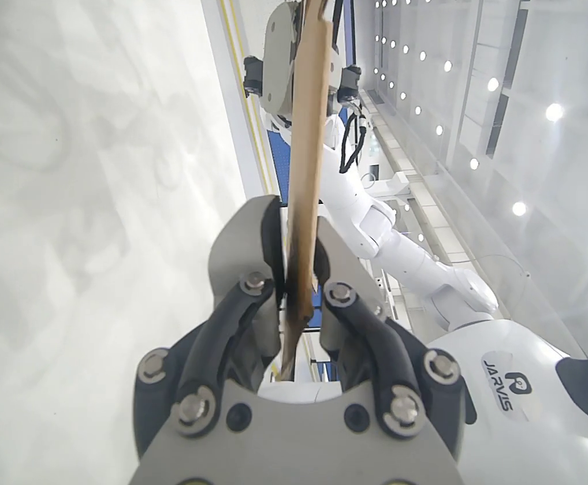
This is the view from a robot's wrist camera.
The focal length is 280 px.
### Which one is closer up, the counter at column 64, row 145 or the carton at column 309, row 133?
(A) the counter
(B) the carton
(B)

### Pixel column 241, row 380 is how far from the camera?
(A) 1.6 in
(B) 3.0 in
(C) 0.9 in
(B)

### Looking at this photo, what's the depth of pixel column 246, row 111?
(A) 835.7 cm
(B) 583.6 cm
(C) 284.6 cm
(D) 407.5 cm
(C)

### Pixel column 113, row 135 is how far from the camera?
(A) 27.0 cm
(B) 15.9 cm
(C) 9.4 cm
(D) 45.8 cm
(A)

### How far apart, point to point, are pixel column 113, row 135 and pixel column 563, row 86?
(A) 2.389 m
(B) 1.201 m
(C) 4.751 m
(C)

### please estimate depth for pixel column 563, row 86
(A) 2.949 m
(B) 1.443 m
(A)

